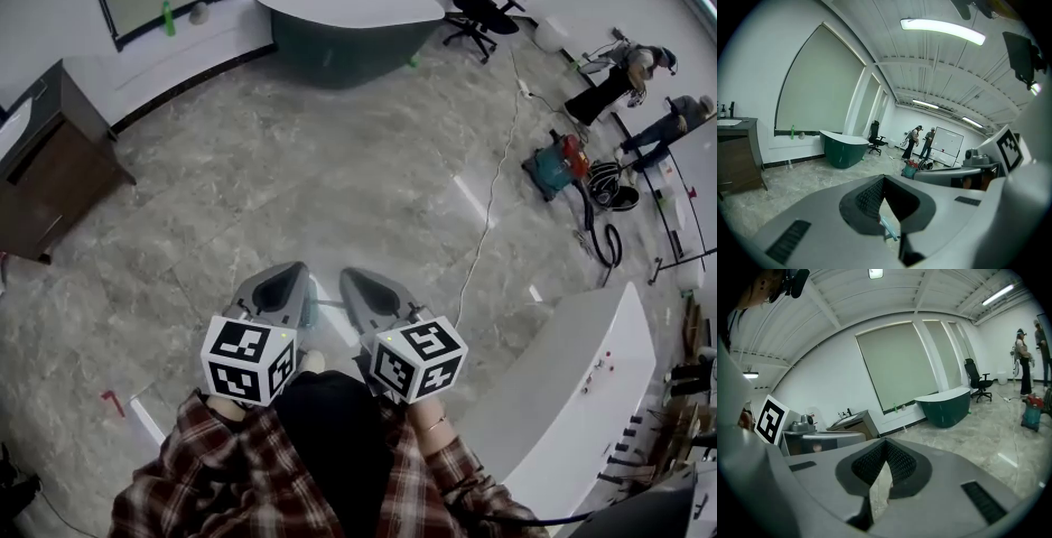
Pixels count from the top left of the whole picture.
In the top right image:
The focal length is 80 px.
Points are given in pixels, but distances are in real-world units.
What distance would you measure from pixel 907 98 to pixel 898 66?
7.421 feet

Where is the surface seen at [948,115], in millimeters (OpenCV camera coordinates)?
(3300, -1052, 3195)

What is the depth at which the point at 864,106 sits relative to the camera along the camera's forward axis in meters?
2.460

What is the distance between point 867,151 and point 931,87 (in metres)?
3.294

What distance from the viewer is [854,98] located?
1970mm

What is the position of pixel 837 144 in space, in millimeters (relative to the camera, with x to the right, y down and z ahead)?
(-709, 138, 1146)

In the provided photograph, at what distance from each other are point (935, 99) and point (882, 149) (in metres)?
3.168

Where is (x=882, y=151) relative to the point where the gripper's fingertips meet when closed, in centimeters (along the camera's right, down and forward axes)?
(-1.3, 61.5, 336.1)

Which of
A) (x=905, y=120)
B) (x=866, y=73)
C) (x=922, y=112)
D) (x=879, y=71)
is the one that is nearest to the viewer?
(x=866, y=73)

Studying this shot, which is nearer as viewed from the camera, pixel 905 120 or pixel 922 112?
pixel 922 112

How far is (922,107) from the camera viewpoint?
401.5 cm

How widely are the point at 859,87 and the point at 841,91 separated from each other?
541 millimetres

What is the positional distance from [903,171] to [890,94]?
3379 millimetres

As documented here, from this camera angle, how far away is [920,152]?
434.6cm

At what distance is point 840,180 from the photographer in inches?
44.61

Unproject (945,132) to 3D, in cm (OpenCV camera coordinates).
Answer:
(244.9, -13.0, 265.3)

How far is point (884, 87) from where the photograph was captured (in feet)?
9.659

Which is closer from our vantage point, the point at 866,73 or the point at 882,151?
the point at 866,73

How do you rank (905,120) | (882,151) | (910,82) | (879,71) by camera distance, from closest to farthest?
(879,71) → (910,82) → (882,151) → (905,120)

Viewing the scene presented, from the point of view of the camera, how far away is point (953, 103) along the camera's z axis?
7.942 feet

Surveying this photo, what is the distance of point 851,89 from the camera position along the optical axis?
182.6cm

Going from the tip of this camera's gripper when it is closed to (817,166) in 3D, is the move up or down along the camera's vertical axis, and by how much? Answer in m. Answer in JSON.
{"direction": "down", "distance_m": 0.512}

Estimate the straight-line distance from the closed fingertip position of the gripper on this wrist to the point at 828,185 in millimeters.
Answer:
1340

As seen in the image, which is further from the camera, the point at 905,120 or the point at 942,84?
the point at 905,120

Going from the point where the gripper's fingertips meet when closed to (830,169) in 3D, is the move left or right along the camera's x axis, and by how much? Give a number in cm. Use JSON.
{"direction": "left", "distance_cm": 99.5}

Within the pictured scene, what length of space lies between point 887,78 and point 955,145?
11.892 feet

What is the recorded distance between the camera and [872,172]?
5.554 feet
